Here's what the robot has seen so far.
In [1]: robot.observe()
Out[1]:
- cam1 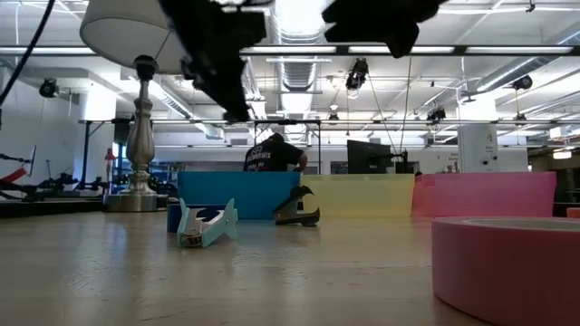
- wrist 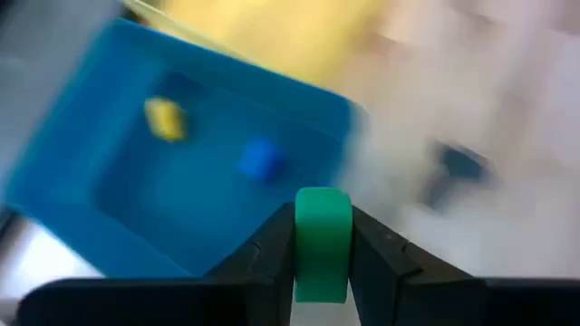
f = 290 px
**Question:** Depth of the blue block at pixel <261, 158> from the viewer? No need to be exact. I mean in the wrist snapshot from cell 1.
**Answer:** Approx. 237 mm

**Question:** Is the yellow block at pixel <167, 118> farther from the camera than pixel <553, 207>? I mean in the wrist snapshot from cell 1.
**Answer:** Yes

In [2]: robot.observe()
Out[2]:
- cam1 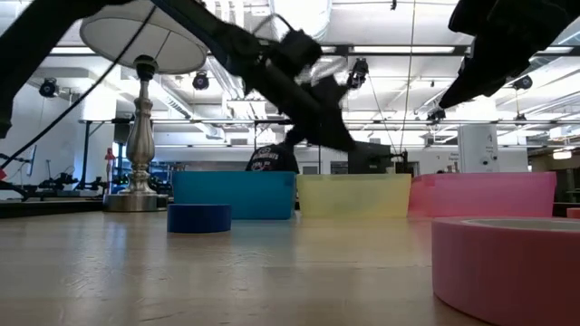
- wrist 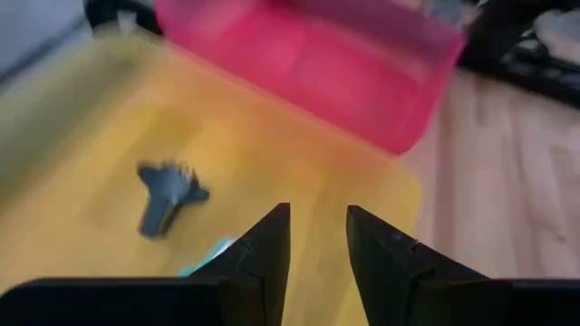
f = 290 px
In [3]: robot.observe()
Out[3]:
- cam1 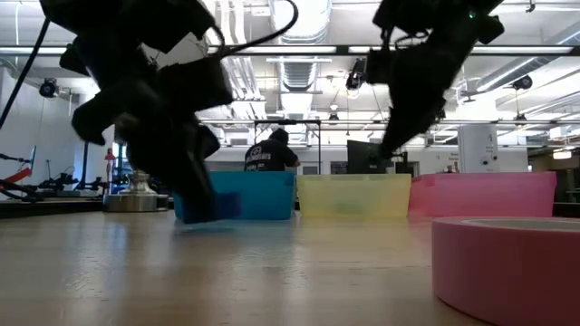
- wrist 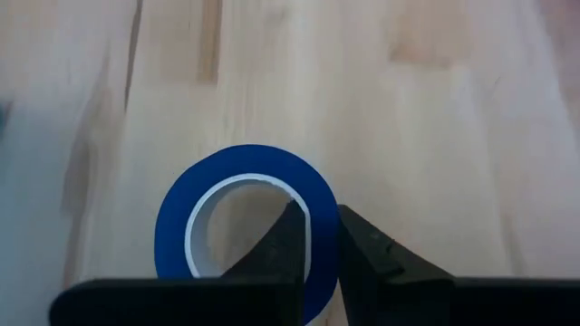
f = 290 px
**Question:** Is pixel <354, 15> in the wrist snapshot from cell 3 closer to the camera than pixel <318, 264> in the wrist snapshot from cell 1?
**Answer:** No

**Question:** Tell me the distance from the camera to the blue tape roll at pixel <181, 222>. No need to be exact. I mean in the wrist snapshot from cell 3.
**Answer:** Approx. 93 mm

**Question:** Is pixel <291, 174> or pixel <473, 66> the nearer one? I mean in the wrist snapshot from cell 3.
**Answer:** Pixel <291, 174>

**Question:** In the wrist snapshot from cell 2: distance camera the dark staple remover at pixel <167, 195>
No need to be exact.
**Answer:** Approx. 182 mm

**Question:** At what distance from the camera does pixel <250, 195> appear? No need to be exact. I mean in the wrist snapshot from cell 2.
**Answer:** Approx. 227 mm

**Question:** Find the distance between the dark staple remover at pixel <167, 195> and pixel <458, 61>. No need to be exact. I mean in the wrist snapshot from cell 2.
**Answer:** Approx. 371 mm

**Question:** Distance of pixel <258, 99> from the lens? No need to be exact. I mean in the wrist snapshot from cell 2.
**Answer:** Approx. 228 mm

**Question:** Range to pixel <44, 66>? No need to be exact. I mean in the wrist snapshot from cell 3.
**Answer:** Approx. 145 mm

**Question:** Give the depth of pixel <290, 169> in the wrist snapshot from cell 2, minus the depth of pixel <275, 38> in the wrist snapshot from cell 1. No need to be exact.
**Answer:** -49 mm

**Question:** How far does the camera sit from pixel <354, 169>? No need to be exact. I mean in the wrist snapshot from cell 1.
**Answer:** Approx. 245 mm

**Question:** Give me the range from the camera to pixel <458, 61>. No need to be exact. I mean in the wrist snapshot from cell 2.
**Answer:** Approx. 365 mm

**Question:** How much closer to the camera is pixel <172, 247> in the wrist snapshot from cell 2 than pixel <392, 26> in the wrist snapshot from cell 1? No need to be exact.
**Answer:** 69 mm

